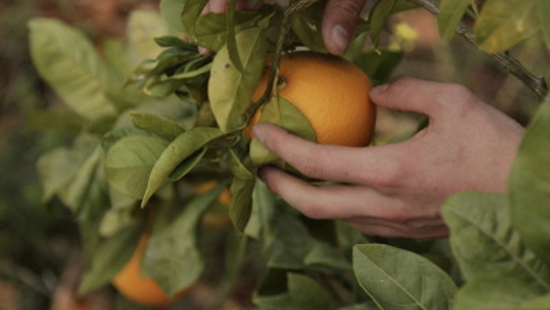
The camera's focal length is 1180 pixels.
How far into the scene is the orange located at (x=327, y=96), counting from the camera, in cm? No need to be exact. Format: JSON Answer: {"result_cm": 69}
